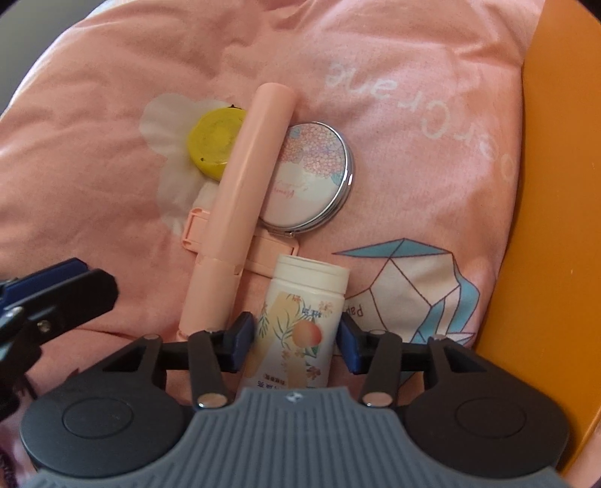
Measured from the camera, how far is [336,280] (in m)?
0.12

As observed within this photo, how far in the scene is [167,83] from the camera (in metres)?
0.17

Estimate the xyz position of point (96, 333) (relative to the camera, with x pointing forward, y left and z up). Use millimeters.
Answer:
(128, 115, -47)

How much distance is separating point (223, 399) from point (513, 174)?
0.18m

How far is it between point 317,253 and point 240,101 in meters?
0.13

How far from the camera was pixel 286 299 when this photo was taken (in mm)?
124

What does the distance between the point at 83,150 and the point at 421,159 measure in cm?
19.3

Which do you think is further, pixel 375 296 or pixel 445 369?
pixel 375 296

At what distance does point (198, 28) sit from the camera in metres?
0.16

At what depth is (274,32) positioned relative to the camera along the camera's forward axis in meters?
0.19

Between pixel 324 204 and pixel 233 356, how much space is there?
0.301ft

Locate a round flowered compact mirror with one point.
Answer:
(312, 180)

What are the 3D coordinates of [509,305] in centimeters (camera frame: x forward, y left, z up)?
(11.1, -10.9, -2.7)

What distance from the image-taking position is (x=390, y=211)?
0.455 feet

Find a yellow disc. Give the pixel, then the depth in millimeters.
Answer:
[214, 145], 174 millimeters

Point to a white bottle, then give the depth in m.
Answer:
(301, 319), 0.121 m

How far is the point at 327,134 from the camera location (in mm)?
154

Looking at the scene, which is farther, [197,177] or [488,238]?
[197,177]

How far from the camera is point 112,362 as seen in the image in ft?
0.21

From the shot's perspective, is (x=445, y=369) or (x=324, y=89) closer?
(x=445, y=369)
